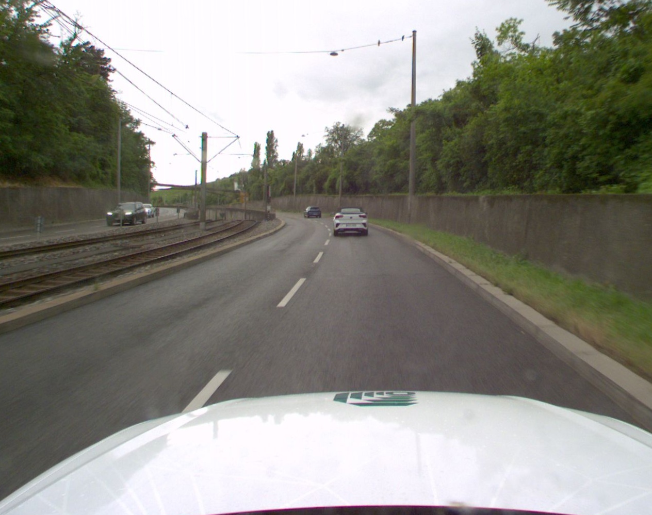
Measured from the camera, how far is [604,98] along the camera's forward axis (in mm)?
9039

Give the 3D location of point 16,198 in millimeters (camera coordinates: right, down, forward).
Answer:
(-20564, -4096, 35364)

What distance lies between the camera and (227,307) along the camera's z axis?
7.92 meters

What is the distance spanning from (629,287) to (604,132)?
14.4ft

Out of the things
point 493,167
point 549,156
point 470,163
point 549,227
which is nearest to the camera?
point 549,227

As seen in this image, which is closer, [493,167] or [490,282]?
[490,282]

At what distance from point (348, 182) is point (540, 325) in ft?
195

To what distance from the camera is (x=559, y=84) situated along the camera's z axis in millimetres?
14545

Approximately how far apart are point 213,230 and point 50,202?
1543cm

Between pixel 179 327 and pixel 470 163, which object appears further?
pixel 470 163

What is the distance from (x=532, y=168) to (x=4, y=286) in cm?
1341

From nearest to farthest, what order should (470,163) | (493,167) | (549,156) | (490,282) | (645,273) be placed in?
(645,273) → (490,282) → (549,156) → (493,167) → (470,163)

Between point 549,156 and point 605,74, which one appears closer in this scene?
point 605,74

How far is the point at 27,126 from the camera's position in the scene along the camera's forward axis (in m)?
37.2

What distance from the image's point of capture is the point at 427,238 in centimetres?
1706

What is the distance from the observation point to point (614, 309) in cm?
502

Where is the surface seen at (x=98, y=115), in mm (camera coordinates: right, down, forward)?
(-27397, -17379, 62167)

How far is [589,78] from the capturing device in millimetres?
11553

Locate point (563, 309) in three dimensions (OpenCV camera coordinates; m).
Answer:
(2.78, 0.59, 5.71)

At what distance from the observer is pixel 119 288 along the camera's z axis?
9878mm

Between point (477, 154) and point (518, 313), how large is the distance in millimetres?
14329

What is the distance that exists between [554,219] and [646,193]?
2.98 metres

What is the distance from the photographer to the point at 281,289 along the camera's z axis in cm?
921
